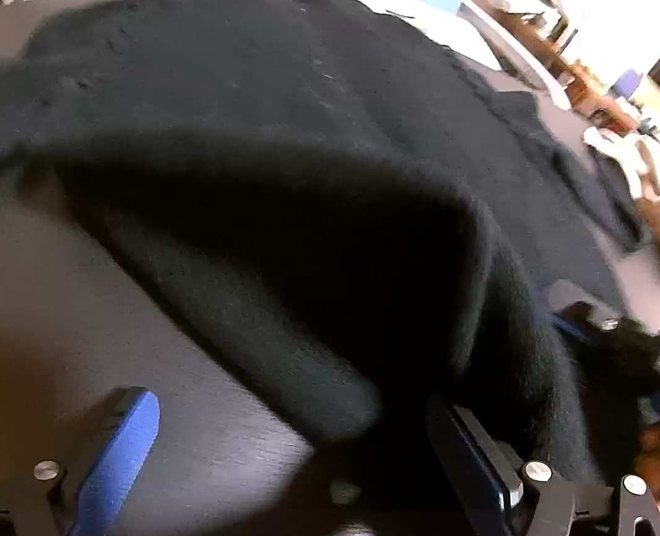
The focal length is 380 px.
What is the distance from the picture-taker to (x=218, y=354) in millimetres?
130

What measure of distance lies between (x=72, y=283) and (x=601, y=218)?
1.414ft

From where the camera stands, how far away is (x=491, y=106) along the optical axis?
13.27 inches

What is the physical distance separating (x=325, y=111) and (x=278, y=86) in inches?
1.32

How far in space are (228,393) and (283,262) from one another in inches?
1.98

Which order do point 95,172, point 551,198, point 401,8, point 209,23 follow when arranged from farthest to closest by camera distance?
point 401,8 > point 551,198 > point 209,23 > point 95,172

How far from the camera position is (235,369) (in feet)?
0.425

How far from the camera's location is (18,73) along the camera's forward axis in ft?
0.483

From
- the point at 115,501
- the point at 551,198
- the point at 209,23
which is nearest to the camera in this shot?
the point at 115,501

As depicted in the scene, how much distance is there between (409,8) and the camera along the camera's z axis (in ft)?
2.178

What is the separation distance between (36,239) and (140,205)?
0.050 m

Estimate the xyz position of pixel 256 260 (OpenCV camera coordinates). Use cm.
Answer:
(-2.6, -0.3, 13.4)

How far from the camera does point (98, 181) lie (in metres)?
0.133

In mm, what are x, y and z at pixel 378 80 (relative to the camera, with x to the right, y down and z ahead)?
(41, -149, 276)

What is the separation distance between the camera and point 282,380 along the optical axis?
131 millimetres

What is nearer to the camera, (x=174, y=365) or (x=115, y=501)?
(x=115, y=501)

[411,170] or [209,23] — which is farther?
[209,23]

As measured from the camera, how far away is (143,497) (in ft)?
0.314

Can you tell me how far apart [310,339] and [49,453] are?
10.3 centimetres

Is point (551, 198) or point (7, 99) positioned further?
point (551, 198)

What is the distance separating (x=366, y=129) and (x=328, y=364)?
15.5 centimetres

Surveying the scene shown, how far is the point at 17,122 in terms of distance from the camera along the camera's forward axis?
139 mm

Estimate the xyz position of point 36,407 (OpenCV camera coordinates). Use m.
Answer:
(-0.099, 0.047, 0.095)
